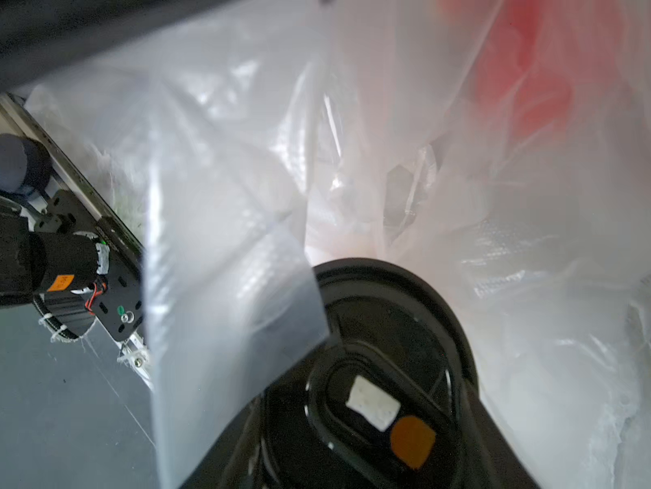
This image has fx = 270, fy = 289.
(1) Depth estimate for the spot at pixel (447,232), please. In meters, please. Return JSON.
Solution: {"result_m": 0.255}
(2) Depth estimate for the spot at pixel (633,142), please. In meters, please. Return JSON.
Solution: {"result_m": 0.216}
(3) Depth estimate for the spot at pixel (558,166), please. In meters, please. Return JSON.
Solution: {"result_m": 0.231}
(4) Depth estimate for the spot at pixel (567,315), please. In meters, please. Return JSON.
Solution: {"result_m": 0.226}
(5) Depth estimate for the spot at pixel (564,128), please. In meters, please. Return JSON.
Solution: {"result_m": 0.230}
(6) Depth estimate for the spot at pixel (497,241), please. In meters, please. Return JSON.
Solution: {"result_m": 0.243}
